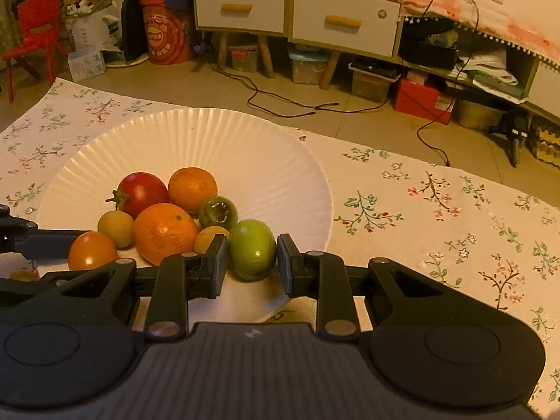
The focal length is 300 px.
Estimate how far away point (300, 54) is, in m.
1.056
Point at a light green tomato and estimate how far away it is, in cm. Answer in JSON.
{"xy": [252, 249], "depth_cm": 13.6}
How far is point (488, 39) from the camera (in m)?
0.714
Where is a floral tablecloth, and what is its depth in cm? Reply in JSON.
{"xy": [434, 212], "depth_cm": 22.4}
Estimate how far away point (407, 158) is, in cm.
27.4
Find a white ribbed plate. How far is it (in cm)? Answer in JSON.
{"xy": [213, 130], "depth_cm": 26.4}
